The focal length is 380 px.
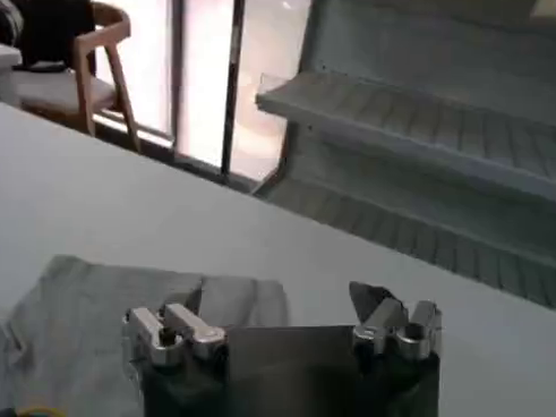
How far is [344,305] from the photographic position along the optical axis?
292mm

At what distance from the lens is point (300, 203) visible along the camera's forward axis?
1.23 metres

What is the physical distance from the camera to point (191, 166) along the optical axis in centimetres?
194.8

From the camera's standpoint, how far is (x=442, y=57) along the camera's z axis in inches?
41.72

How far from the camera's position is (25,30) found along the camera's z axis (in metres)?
1.50

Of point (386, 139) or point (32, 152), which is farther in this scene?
point (386, 139)

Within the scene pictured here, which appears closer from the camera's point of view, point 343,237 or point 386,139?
point 343,237

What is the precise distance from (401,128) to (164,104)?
4.450 ft

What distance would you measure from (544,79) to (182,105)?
4.646 feet

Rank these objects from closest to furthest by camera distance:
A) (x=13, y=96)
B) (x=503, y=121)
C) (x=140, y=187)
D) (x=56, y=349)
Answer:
1. (x=56, y=349)
2. (x=140, y=187)
3. (x=13, y=96)
4. (x=503, y=121)

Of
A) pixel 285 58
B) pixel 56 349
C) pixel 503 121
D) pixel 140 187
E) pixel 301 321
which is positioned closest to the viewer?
pixel 56 349

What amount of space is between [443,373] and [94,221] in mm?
305

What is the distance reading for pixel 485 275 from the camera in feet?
3.44

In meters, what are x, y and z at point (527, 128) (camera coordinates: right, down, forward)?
(0.644, -0.206, 0.981)

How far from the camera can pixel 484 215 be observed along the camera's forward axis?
46.08 inches

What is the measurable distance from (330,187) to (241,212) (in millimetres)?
981

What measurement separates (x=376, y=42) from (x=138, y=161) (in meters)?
0.92

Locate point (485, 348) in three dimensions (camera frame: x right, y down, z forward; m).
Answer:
(0.153, 0.104, 0.277)

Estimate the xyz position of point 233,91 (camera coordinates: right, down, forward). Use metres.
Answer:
(-0.099, -0.259, 0.836)

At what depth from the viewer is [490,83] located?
1038 millimetres

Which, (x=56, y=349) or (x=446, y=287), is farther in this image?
(x=446, y=287)

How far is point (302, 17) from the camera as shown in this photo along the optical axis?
3.708 feet

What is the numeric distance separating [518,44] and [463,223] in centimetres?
52.2
